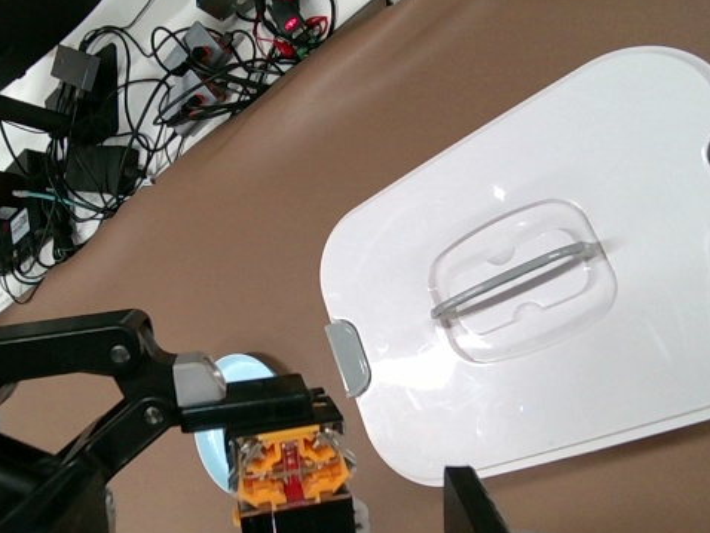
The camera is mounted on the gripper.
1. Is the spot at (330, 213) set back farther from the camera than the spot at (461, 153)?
Yep
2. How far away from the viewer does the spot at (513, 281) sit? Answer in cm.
41.3
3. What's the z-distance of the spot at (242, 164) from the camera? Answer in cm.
79.5
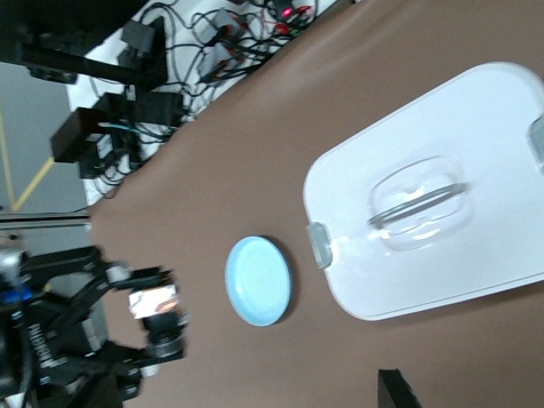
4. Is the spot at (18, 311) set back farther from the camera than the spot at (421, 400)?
Nope
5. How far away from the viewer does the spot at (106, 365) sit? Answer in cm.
35.0
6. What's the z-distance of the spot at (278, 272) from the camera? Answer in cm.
87.0
